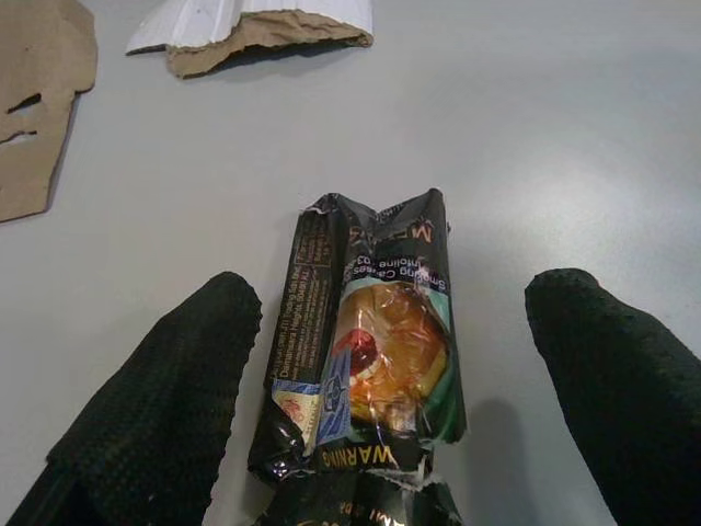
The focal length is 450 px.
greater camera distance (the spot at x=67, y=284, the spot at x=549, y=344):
The spot at x=67, y=284
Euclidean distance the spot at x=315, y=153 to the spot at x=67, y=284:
9.6cm
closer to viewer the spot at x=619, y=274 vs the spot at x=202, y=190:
The spot at x=619, y=274
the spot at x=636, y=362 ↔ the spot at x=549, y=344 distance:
2.4cm
